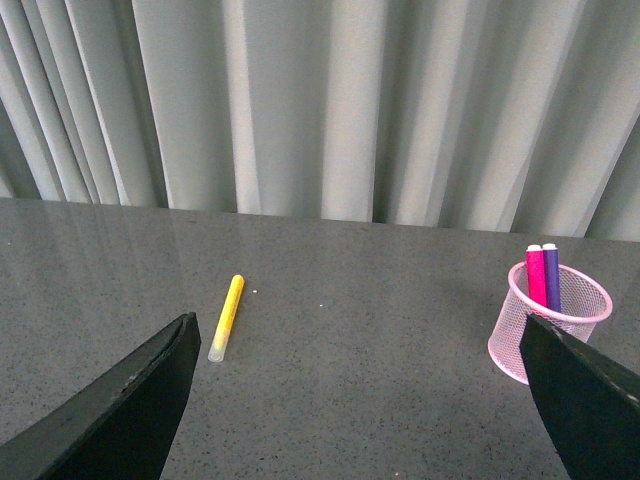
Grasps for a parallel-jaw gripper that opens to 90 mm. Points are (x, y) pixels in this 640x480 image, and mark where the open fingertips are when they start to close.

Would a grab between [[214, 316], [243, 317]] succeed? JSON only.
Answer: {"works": true}

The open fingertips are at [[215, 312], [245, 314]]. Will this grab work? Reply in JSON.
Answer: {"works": true}

